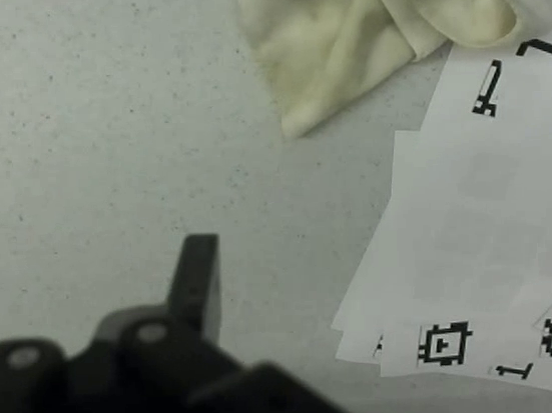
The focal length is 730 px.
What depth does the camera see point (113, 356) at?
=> 11.4 centimetres.
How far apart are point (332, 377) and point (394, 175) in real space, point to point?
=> 19.4 centimetres.
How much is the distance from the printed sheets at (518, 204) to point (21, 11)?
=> 38.3 centimetres.
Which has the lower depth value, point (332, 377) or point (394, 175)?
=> Point (394, 175).
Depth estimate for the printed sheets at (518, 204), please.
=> 56.6 centimetres.
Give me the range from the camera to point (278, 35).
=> 47.5 centimetres.
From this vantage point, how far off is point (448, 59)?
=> 50.1 centimetres.
